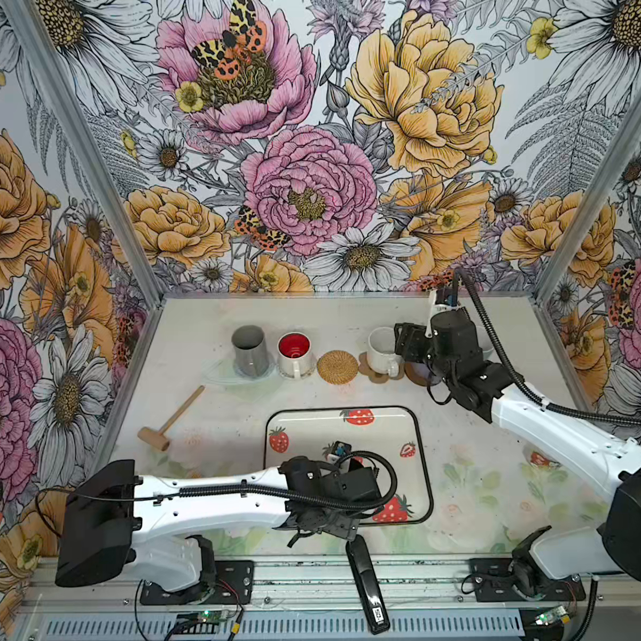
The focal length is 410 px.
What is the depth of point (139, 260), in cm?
115.6
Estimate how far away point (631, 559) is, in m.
0.452
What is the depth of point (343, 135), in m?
0.927
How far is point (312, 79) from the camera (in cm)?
84.2
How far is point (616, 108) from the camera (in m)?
0.887
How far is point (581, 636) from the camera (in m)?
0.687
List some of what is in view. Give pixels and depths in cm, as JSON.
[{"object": "tan wicker coaster", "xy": [338, 367], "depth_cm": 107.1}, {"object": "black stapler", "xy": [374, 604], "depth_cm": 69.5}]
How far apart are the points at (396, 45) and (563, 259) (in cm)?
74.1
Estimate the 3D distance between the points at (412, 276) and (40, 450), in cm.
101.2
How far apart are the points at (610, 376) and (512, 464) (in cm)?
34.2
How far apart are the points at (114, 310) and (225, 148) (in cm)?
50.4
